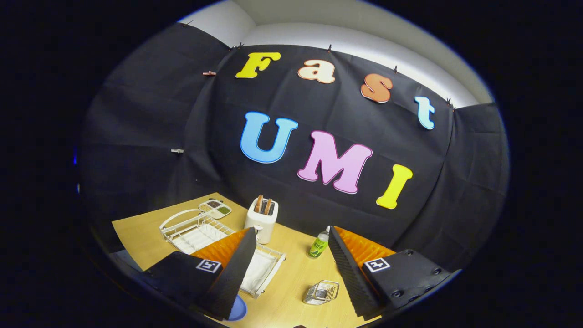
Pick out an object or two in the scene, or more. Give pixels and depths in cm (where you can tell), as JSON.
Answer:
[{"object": "small compartment dish", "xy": [215, 208], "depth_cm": 69.9}, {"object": "white wire dish rack", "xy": [200, 232]}, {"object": "green bottle", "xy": [319, 243], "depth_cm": 54.6}, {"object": "small wire basket", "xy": [321, 292]}, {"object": "blue plate", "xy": [237, 309]}, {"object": "white toaster", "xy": [261, 219], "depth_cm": 55.1}]

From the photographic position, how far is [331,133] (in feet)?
2.484

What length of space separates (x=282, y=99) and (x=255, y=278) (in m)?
0.991

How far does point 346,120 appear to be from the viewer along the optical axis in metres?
0.733

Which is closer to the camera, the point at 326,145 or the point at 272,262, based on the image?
the point at 272,262

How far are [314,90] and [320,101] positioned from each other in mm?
88

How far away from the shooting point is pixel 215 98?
850 mm

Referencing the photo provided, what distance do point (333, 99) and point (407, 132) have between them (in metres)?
0.495

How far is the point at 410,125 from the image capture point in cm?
66.1

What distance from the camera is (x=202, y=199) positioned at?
2.468 feet

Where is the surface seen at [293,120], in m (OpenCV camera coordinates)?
(-0.011, -0.315, 0.781)

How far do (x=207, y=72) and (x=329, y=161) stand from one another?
119.0 centimetres

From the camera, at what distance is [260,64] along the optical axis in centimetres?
76.6

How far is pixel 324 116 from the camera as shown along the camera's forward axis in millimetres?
750

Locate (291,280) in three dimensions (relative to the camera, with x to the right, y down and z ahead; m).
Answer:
(-0.016, 0.479, 0.413)

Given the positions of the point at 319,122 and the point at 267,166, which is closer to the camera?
the point at 319,122

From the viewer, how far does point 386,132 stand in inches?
27.59

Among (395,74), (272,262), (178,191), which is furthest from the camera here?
(178,191)
